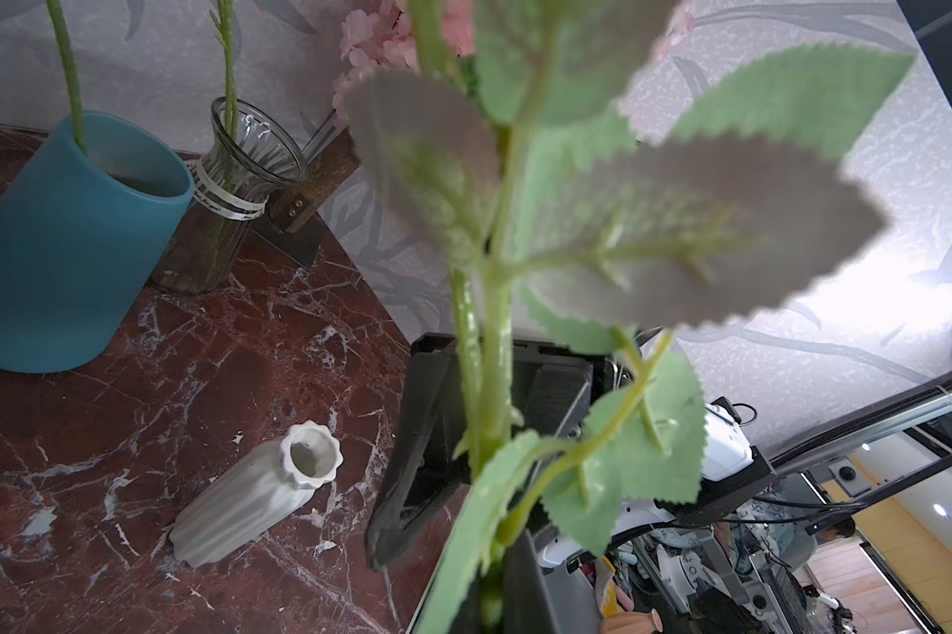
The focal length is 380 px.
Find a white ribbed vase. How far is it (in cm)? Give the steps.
Location: (277, 477)
Endpoints: (233, 466), (274, 523)
Apparent size = sqrt((274 - 233)^2 + (523 - 466)^2) = 70 px
Real size: about 5.6 cm
Distance = focal length * real size / apparent size = 380 * 5.6 / 70 = 30.4 cm
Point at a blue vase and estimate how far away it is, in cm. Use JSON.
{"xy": [56, 264], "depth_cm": 26.3}
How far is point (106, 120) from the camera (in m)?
0.260
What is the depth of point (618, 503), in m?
0.085
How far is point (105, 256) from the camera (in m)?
0.270
